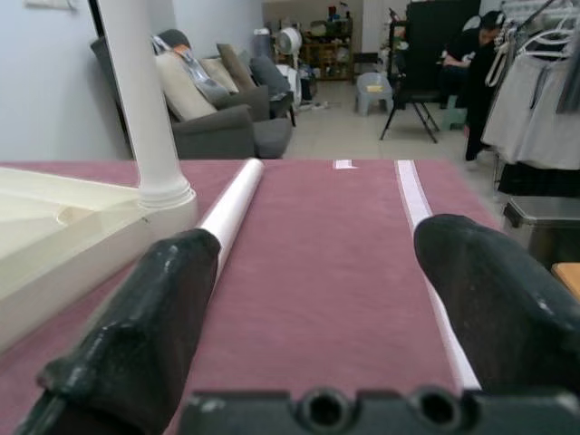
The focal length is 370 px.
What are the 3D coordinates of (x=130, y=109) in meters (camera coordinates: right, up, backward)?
(-0.130, 0.085, -0.299)

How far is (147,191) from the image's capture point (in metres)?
0.330

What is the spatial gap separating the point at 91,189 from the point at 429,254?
375 mm

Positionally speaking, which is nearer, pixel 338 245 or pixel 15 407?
pixel 15 407

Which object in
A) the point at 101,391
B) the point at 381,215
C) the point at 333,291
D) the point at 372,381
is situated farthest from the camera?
the point at 381,215

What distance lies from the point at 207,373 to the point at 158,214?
169 mm

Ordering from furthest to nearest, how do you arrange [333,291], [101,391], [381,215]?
[381,215], [333,291], [101,391]

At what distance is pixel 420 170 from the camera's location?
19.63 inches

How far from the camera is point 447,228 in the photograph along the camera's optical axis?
0.090 metres

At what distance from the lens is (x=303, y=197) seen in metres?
0.449

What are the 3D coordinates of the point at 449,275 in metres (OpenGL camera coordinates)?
(0.039, -0.015, -0.088)

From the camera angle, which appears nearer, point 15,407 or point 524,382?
point 524,382

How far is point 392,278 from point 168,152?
0.219m

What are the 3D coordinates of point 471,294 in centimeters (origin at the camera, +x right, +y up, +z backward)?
(3.9, -1.7, -7.8)

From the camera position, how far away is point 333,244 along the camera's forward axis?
0.342 meters

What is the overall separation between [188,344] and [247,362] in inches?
5.77

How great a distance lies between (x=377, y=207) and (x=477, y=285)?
0.345m

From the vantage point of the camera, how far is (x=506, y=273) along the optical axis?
6.9 cm

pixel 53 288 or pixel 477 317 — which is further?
pixel 53 288

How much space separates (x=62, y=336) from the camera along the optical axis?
246mm

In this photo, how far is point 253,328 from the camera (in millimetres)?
240

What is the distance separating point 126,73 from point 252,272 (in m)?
0.187

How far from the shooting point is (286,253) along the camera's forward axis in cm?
33.1
